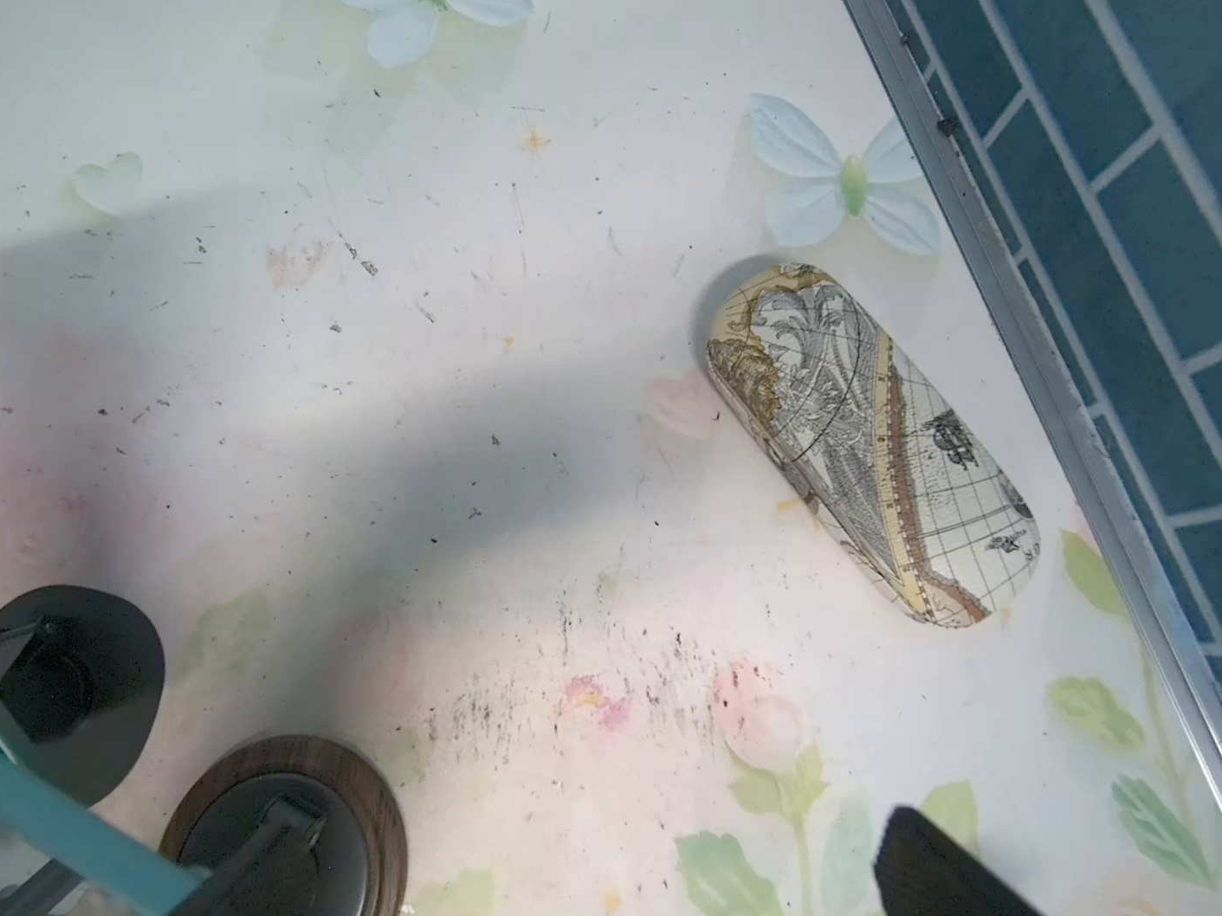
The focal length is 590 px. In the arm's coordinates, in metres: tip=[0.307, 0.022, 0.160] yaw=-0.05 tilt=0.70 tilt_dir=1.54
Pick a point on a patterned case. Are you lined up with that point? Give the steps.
Patterned case: pixel (896, 476)
Spot straight below the gripper: (582, 732)
Gap right in the image ~ 0.123 m
Gap up in the image ~ 0.092 m
Image right, in the arm's axes = (cos(yaw), sin(yaw)) = (cos(-0.05), sin(-0.05)) = (0.999, -0.050)
Image up, in the arm's axes = (-sin(yaw), cos(yaw)) = (0.050, 0.999)
Move = gap right * image right + gap up * image up = 0.123 * (0.999, -0.050) + 0.092 * (0.050, 0.999) = (0.127, 0.086) m
Target = tip + move = (0.307, 0.022) + (0.127, 0.086) = (0.434, 0.108) m
Length of the move = sqrt(0.127**2 + 0.086**2) = 0.153 m
Lined up (within 0.02 m)? 0.153 >= 0.02, so no
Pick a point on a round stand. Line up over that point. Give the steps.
Round stand: pixel (302, 769)
Spot straight below the gripper: (582, 732)
Gap right in the image ~ -0.111 m
Gap up in the image ~ -0.013 m
Image right, in the arm's axes = (cos(yaw), sin(yaw)) = (cos(-0.05), sin(-0.05)) = (0.999, -0.050)
Image up, in the arm's axes = (-sin(yaw), cos(yaw)) = (0.050, 0.999)
Move = gap right * image right + gap up * image up = -0.111 * (0.999, -0.050) + (-0.013) * (0.050, 0.999) = (-0.112, -0.007) m
Target = tip + move = (0.307, 0.022) + (-0.112, -0.007) = (0.195, 0.015) m
Length of the move = sqrt((-0.112)**2 + (-0.007)**2) = 0.112 m
Lined up before moving (within 0.02 m)? 0.112 >= 0.02, so no
